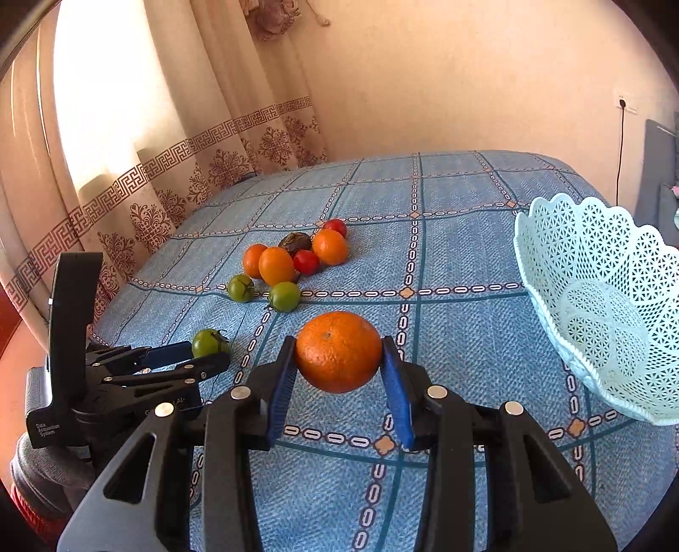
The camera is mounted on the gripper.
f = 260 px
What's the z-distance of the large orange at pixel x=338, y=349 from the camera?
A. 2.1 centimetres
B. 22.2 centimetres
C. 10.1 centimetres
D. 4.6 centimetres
C.

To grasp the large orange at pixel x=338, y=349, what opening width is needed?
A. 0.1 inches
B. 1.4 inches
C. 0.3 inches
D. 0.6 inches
B.

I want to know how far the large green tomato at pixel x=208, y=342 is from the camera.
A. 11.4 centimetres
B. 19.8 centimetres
B.

